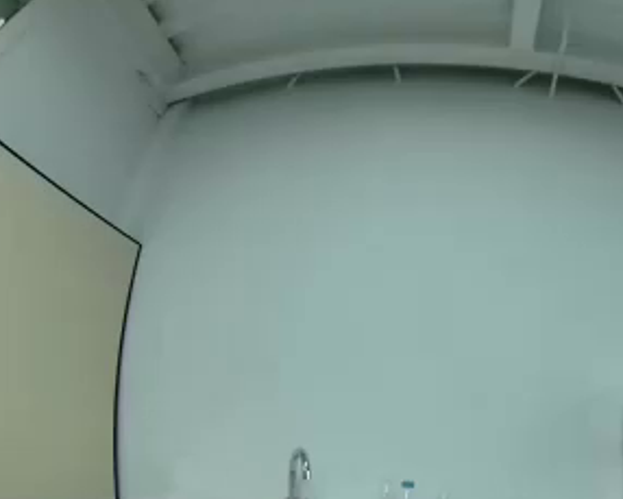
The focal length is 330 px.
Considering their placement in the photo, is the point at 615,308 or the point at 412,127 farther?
the point at 412,127

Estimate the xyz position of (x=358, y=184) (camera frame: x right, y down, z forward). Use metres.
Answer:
(0.173, -0.259, 1.353)

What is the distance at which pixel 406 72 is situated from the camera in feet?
5.511

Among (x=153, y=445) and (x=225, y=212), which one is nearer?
(x=153, y=445)

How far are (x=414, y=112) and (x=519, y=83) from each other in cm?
51.2

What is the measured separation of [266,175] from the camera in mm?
1581

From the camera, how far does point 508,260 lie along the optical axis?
951mm

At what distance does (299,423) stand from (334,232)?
679 mm

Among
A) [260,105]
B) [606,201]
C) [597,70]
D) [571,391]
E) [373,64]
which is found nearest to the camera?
[571,391]

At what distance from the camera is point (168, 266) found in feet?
5.037

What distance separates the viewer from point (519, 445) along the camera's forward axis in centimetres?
64.6

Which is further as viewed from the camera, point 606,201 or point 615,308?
point 606,201

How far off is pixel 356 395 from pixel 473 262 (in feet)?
1.882

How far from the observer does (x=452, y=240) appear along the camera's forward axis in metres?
1.068

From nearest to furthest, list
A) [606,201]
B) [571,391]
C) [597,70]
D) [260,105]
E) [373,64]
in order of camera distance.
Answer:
[571,391] < [606,201] < [597,70] < [373,64] < [260,105]

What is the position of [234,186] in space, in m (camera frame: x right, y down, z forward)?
(-0.348, -0.284, 1.628)

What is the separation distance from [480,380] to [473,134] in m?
1.030

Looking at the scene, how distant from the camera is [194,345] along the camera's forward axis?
1.267 meters

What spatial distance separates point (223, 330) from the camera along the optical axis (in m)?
1.245

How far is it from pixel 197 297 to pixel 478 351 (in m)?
1.073

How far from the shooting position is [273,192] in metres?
1.503

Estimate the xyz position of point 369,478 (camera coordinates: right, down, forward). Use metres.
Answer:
(0.117, 0.630, 0.778)

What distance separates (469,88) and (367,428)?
61.20 inches
